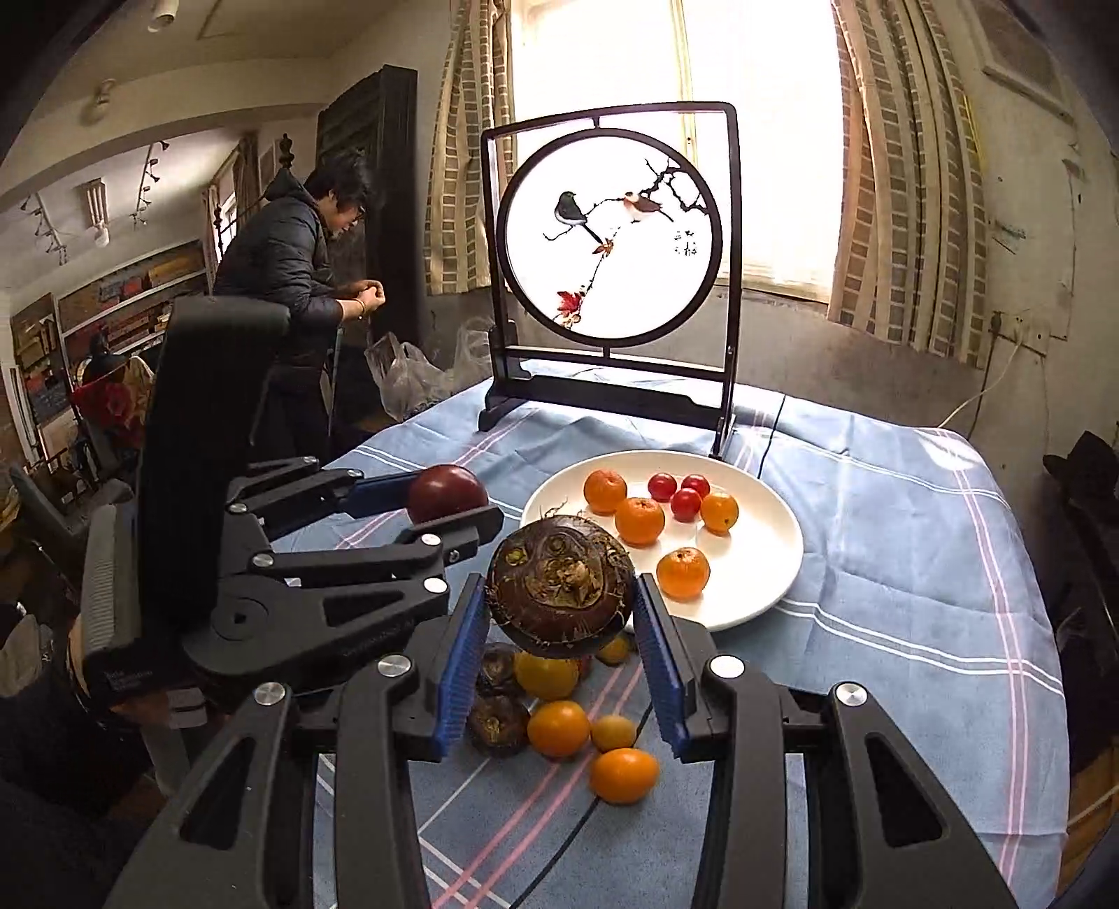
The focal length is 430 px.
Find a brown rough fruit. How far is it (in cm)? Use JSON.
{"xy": [559, 584], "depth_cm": 10.6}
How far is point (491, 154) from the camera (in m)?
0.48
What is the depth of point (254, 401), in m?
0.07
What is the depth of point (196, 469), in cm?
6.8
